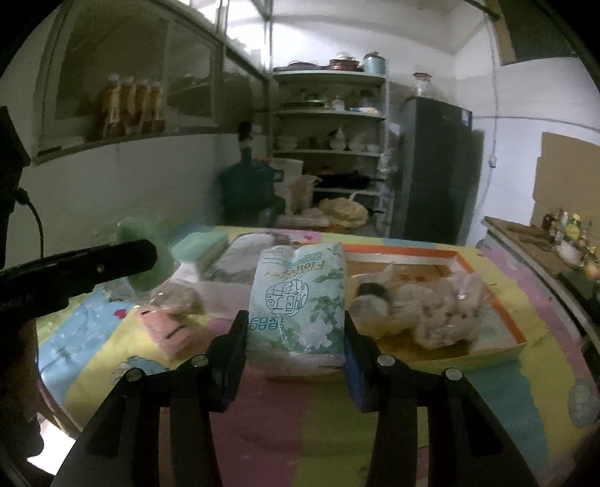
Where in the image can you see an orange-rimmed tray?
(487, 352)

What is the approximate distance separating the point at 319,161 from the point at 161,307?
6.848 ft

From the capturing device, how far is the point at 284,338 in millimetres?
105

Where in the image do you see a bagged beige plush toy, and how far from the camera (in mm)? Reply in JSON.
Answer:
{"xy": [431, 306], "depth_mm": 231}

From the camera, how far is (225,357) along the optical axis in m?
0.08

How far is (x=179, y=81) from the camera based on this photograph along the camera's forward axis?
68.1 centimetres

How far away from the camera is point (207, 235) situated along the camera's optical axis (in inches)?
12.72

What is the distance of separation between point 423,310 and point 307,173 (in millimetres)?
1974

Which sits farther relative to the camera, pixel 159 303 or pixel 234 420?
pixel 159 303

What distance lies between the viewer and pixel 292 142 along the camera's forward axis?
1823 millimetres

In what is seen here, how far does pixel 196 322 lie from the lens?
252mm

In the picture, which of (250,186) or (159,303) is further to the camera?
(250,186)

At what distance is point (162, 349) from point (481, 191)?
2.29m

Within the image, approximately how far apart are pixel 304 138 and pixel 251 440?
7.284 feet

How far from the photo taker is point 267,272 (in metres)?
0.14

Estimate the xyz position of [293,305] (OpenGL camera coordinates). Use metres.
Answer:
(-0.001, -0.025, -0.117)

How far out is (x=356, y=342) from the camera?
0.301 feet

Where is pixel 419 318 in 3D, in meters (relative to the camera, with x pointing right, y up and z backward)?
(0.129, -0.066, -0.211)

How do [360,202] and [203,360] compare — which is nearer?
[203,360]
